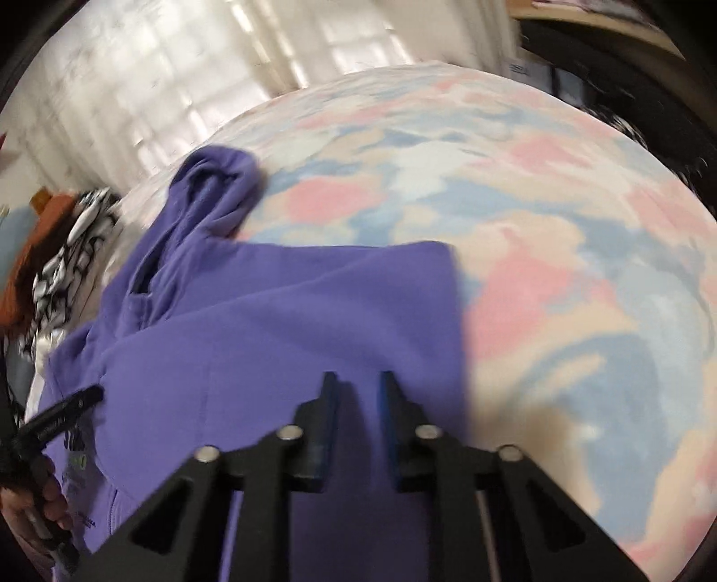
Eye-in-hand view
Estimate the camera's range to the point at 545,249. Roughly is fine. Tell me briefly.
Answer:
Looking through the camera, the point at 545,249 is about 15 centimeters away.
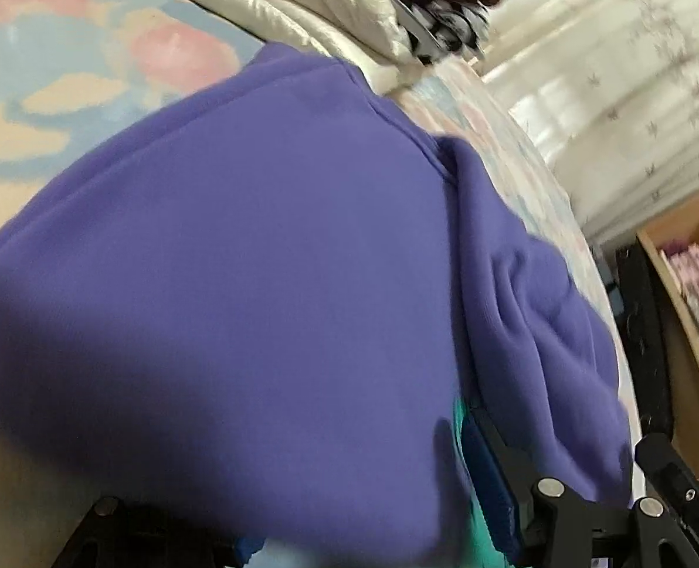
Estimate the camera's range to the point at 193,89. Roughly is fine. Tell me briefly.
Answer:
Looking through the camera, the point at 193,89 is about 14 centimeters away.
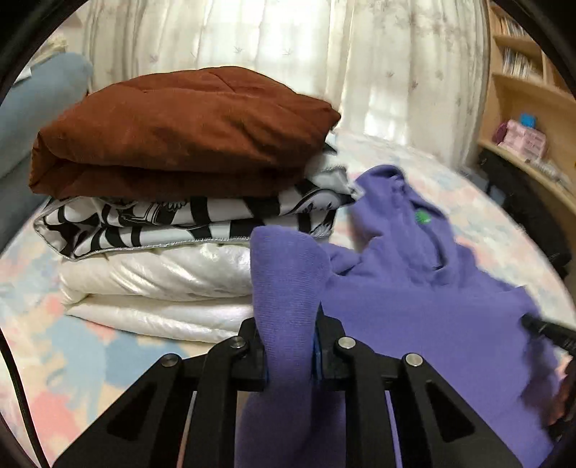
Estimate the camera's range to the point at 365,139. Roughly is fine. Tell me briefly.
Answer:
Looking through the camera, the point at 365,139 is about 88 centimeters away.
